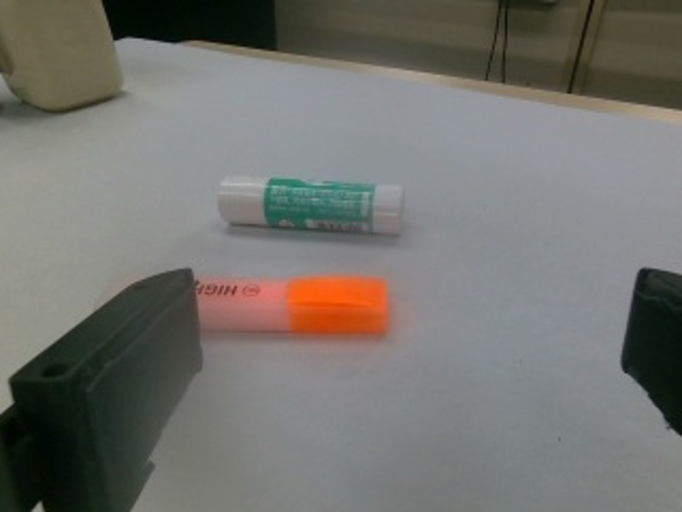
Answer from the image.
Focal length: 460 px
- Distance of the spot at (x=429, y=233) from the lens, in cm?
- 24.4 centimeters
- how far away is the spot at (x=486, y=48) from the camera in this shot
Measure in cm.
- 137.8 centimeters
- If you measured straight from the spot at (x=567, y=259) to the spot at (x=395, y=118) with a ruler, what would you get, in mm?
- 201 millimeters
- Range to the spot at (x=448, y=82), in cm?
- 51.4 centimeters
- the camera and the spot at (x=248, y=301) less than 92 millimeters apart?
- No
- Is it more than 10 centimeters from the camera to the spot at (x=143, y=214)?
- Yes
